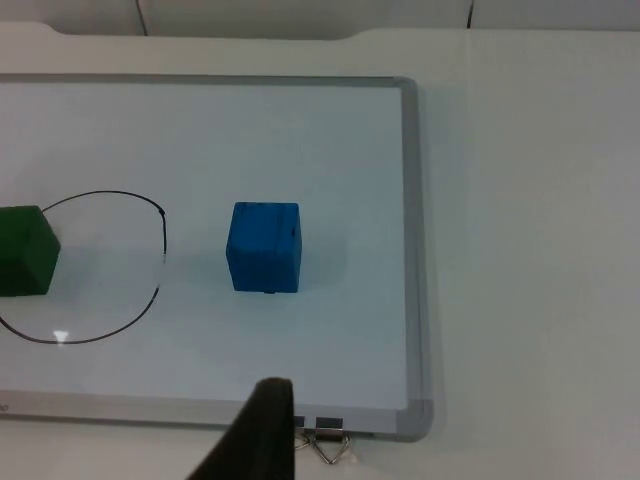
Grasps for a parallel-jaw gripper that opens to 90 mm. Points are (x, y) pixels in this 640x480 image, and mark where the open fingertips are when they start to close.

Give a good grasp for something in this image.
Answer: [[221, 250], [313, 254]]

